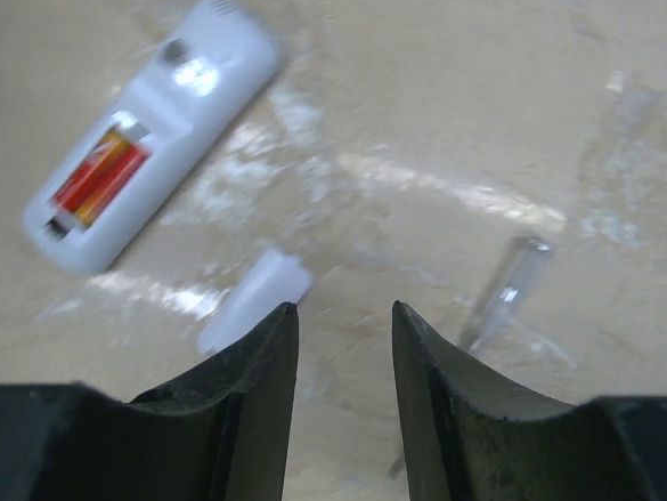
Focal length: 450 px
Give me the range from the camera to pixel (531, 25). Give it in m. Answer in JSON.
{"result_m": 0.208}
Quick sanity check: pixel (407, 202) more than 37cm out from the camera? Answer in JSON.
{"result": false}
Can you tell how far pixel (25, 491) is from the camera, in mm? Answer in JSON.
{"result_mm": 31}
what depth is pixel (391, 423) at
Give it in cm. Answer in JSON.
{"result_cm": 21.9}
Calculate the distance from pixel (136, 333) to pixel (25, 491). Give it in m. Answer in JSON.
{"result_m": 0.207}
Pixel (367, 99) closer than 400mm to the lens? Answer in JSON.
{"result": true}
